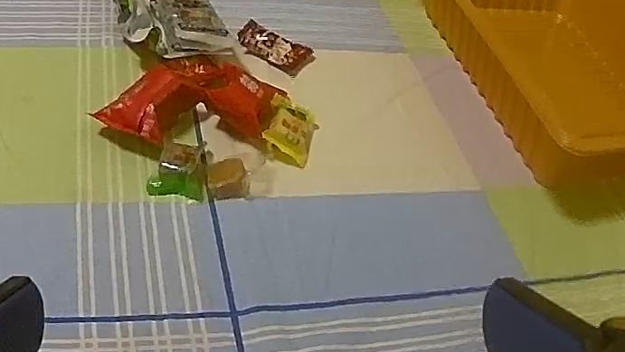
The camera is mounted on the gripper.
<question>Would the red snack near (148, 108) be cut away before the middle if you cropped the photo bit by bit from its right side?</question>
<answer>No.</answer>
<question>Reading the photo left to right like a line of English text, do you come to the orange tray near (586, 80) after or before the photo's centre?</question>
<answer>After.</answer>
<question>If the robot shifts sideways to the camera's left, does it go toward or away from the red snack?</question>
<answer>Toward.</answer>
